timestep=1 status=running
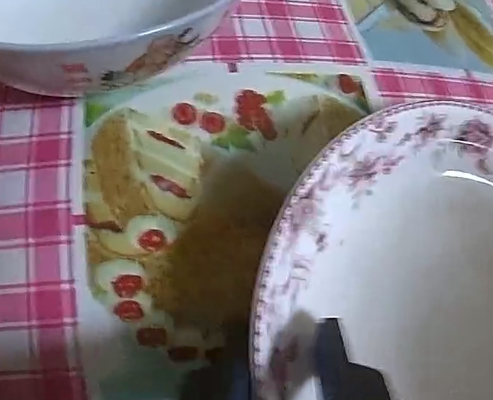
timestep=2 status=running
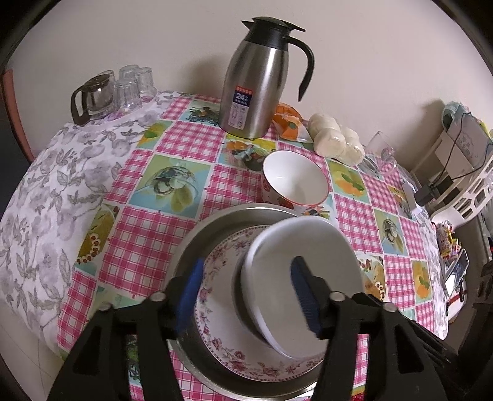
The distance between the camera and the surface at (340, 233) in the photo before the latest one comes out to 0.142 m.
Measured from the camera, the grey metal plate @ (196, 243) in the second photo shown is 0.189 m away.
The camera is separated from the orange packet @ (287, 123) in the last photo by 0.404 m.
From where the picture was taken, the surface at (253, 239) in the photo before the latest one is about 0.144 m away.
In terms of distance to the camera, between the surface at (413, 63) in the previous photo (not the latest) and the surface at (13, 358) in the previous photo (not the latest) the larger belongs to the surface at (413, 63) in the previous photo (not the latest).
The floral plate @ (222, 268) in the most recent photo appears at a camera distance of 0.200 m.
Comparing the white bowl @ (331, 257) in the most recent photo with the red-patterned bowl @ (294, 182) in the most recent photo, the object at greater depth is the red-patterned bowl.
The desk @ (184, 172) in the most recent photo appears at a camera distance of 0.312 m.
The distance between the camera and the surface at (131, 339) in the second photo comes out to 0.157 m.
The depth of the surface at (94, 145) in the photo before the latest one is 0.146 m.
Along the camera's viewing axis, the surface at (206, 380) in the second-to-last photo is 0.093 m out.
